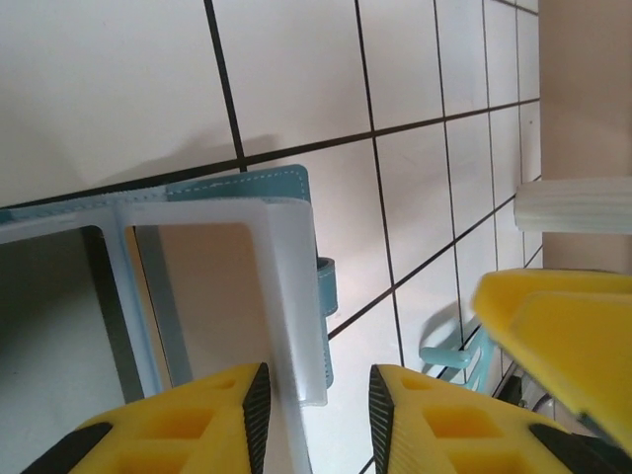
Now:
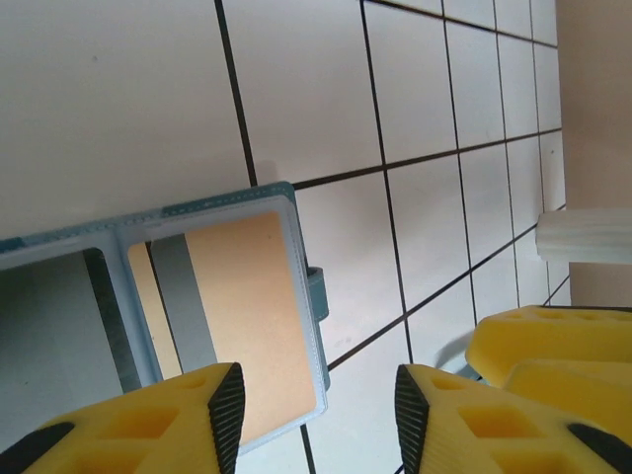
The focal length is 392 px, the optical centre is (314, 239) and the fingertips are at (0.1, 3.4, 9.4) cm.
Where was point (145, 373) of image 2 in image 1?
[144, 363]
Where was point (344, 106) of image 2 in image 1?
[332, 66]
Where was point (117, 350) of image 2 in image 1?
[114, 338]
